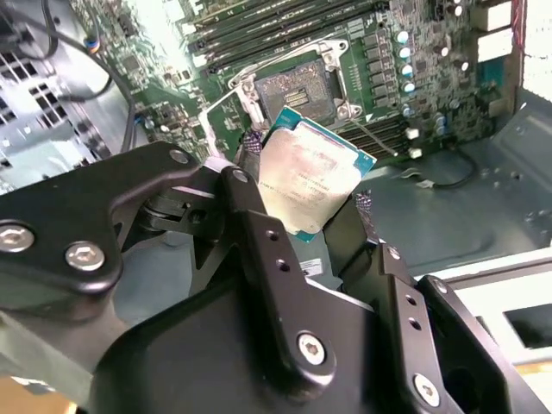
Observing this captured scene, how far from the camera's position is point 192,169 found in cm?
10.3

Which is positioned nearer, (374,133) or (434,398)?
(434,398)

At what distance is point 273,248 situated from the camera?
0.082 metres

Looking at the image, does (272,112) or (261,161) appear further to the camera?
(272,112)

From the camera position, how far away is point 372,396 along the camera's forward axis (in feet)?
0.222

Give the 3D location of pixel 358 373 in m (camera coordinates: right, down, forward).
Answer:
(0.017, 0.035, 0.071)

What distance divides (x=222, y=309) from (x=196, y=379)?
0.052 ft

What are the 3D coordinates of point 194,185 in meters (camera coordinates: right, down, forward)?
(-0.024, -0.006, 0.104)

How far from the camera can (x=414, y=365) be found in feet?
0.232

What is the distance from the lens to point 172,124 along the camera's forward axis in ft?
1.025

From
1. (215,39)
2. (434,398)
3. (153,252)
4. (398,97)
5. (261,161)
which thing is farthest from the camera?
(153,252)

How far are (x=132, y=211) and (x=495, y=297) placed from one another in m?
0.228

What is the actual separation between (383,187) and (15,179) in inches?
11.78

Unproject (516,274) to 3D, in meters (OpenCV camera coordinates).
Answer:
(0.145, 0.042, 0.202)

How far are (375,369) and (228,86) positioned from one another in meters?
0.264

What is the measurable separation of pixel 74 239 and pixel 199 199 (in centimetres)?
4.3

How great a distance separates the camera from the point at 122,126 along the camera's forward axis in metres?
0.330

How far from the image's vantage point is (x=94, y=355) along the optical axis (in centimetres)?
5.7

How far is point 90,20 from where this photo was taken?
265mm

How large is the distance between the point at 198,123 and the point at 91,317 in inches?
10.62

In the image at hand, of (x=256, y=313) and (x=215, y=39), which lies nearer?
(x=256, y=313)

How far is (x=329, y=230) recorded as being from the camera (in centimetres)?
15.4

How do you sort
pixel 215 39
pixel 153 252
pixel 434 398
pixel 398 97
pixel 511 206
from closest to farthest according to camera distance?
pixel 434 398 → pixel 511 206 → pixel 215 39 → pixel 398 97 → pixel 153 252
